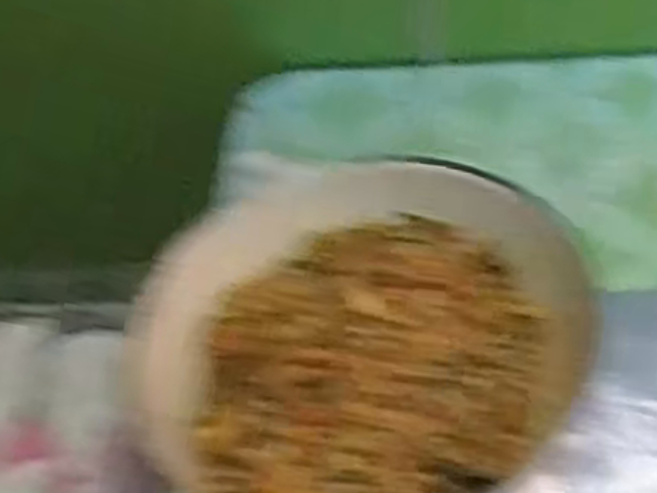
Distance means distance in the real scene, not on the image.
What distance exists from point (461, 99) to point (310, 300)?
226mm

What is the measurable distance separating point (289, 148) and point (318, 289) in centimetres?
17.9

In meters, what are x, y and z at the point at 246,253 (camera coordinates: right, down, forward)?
(-0.037, 0.003, 0.521)

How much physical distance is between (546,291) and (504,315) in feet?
0.08

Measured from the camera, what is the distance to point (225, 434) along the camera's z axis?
18.92 inches

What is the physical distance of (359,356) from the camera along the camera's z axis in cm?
49.6

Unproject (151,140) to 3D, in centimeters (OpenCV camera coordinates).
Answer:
(-13.1, -8.1, 84.9)

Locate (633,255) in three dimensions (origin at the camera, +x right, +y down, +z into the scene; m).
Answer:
(0.169, 0.005, 0.570)

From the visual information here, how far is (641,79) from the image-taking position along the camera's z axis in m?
0.67

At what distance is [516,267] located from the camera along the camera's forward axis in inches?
20.67

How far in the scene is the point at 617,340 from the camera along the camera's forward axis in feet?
1.76

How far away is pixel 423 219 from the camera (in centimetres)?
53.4

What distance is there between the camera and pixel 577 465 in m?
0.50

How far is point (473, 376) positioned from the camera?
503 mm

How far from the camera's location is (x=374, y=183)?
53.7 cm

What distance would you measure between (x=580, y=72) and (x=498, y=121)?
71mm
